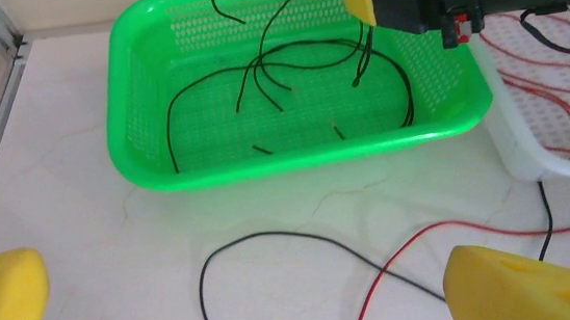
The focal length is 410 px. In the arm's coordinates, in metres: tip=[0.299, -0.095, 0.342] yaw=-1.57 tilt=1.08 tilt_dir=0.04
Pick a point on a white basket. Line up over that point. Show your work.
White basket: pixel (515, 132)
Where the gripper would land: below the image
Offset right in the image ~ 0.215 m
Offset up in the image ~ 0.164 m
Image right, in the arm's axes = (cos(yaw), sin(yaw)) = (cos(-1.57), sin(-1.57)) = (0.001, -1.000)
Image up, in the arm's axes = (-sin(yaw), cos(yaw)) = (1.000, 0.001)
Move = offset right * image right + offset up * image up = 0.215 * (0.001, -1.000) + 0.164 * (1.000, 0.001) = (0.164, -0.215) m
Target = tip + move = (0.299, -0.095) + (0.164, -0.215) = (0.463, -0.310) m
Distance to move = sqrt(0.164**2 + (-0.215)**2) = 0.270 m
Lined up already (within 0.02 m)? 0.270 >= 0.02, so no
